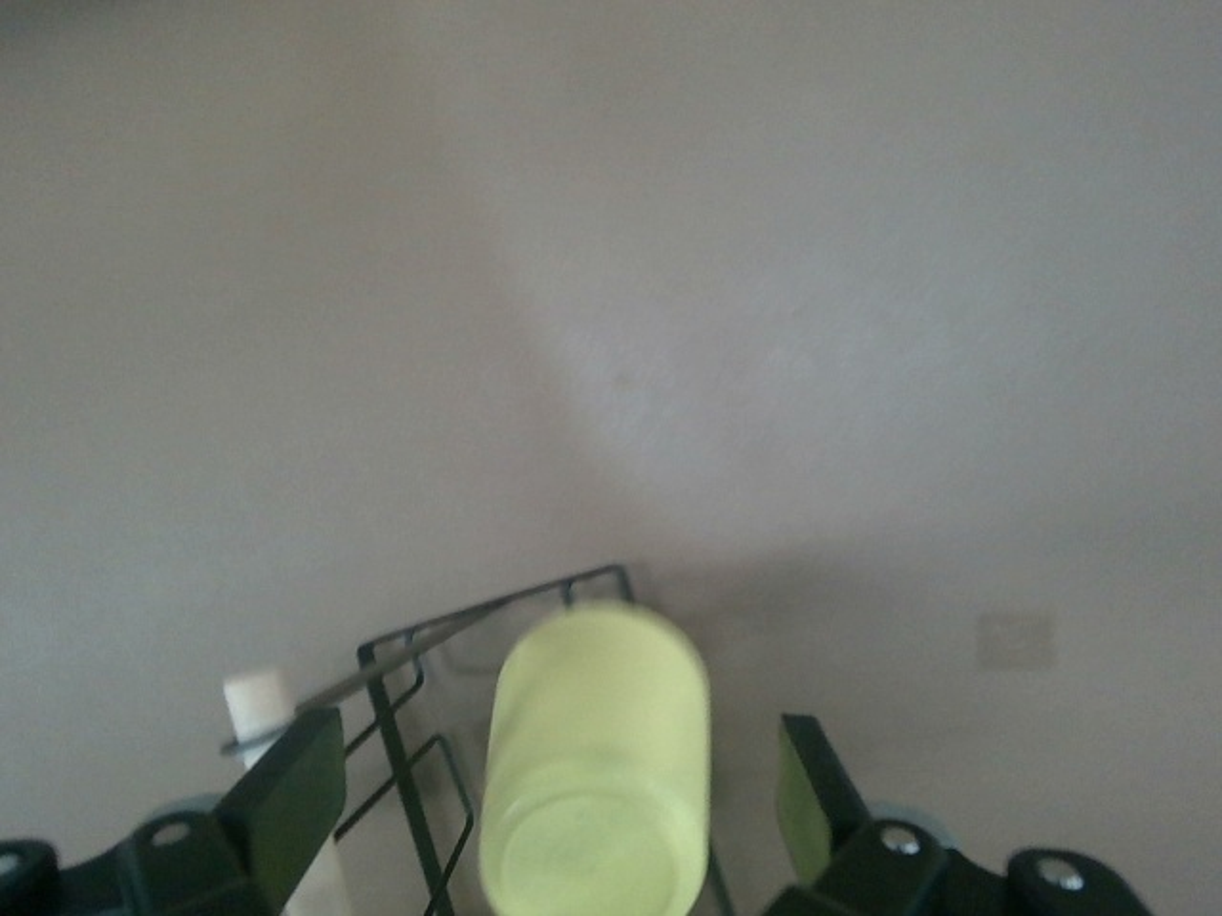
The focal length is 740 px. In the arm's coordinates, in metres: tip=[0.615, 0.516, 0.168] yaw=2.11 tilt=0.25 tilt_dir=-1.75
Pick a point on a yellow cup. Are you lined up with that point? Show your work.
Yellow cup: pixel (598, 754)
Where the gripper would land: (577, 716)
Offset right in the image ≈ 0.007 m
Offset up in the image ≈ -0.006 m
Image right, in the arm's axes = (cos(yaw), sin(yaw)) = (cos(2.11), sin(2.11)) = (-0.513, 0.858)
Image up, in the arm's axes = (-sin(yaw), cos(yaw)) = (-0.858, -0.513)
Move = offset right · image right + offset up · image up = 0.007 · (-0.513, 0.858) + (-0.006) · (-0.858, -0.513) = (0.002, 0.009) m
New position = tip + move = (0.615, 0.516) + (0.002, 0.009) = (0.617, 0.525) m
Distance to move = √(0.002² + 0.009²) = 0.009 m
Lined up (within 0.02 m)? 0.009 < 0.02, so yes
